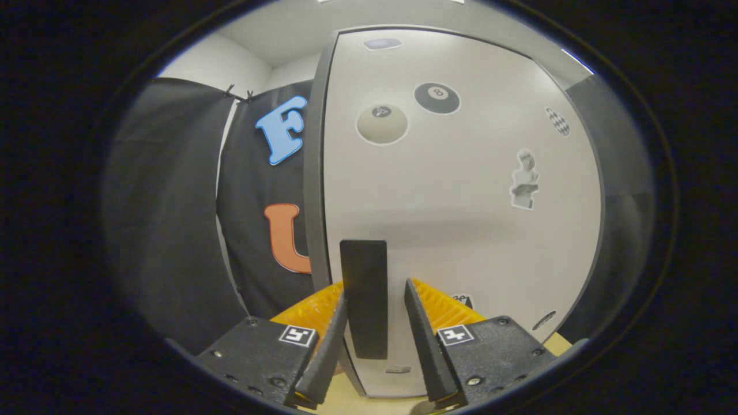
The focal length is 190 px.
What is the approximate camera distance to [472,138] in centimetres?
13.4

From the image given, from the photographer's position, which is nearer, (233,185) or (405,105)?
(405,105)

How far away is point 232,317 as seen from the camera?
66.0cm

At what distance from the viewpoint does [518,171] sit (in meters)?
0.131

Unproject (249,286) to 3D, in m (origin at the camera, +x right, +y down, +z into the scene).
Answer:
(-0.686, 0.450, 0.799)

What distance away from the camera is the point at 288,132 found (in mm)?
762

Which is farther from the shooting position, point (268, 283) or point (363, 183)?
point (268, 283)

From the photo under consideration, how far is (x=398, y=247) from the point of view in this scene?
140mm

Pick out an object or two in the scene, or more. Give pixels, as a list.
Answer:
- pale ceiling (288, 29)
- plain white room wall (213, 63)
- dark grey panel (622, 172)

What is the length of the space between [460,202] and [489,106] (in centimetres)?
12.1

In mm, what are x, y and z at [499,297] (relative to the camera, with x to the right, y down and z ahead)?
(121, 91, 136)

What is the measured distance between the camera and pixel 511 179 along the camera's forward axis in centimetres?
13.2

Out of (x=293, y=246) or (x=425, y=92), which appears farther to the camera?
(x=293, y=246)

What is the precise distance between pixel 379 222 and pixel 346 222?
2.5 centimetres

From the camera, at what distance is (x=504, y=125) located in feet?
0.427

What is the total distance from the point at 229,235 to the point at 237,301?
1.504 feet

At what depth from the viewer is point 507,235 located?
13.4 cm

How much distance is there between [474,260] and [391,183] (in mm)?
99
